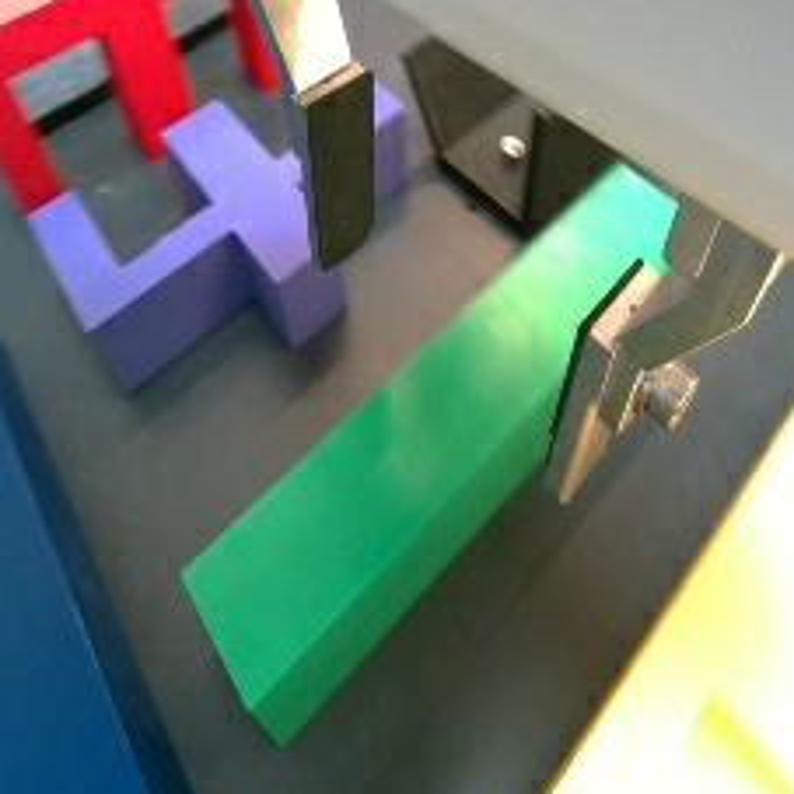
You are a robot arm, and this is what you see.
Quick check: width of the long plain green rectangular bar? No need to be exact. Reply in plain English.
The true width of the long plain green rectangular bar is 5 centimeters.
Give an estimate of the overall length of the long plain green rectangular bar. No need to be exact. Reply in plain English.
Physically, the long plain green rectangular bar is about 20 centimeters in length.
